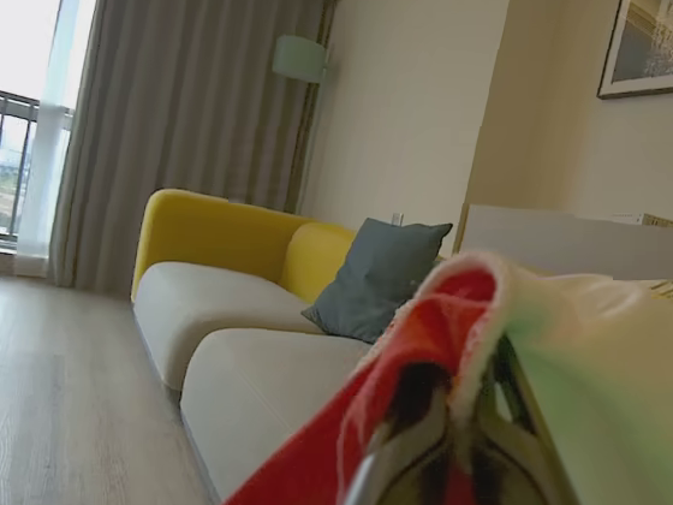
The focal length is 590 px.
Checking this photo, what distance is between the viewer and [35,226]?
3.50 m

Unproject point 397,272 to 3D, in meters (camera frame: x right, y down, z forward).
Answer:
(0.176, 0.061, 1.725)

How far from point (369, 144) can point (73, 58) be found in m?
1.66

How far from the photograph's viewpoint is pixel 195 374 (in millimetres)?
1563

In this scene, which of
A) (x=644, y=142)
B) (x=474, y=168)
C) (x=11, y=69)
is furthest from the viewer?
(x=11, y=69)

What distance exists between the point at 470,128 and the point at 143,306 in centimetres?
142.2

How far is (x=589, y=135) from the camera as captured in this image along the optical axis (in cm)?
191.8

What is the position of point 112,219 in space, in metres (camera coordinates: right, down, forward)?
(-1.178, -0.174, 3.518)

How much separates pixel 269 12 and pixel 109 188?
1.33m

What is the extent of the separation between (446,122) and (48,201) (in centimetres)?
226.5

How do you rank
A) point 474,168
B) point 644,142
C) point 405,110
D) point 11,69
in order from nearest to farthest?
point 644,142 < point 474,168 < point 405,110 < point 11,69

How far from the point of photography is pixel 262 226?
285.0 centimetres

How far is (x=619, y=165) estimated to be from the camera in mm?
1767

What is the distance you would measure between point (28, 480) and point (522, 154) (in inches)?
70.46

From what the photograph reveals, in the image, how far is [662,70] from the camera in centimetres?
165.9

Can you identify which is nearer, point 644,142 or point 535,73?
point 644,142

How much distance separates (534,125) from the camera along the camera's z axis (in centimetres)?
220.5

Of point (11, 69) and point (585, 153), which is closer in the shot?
point (585, 153)

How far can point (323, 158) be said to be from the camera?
3.52 m

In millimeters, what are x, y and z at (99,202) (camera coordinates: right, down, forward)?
(-1235, -262, 3489)

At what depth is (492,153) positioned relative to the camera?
217.0 cm

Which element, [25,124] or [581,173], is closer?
[581,173]

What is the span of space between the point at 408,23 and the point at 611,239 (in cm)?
178.9
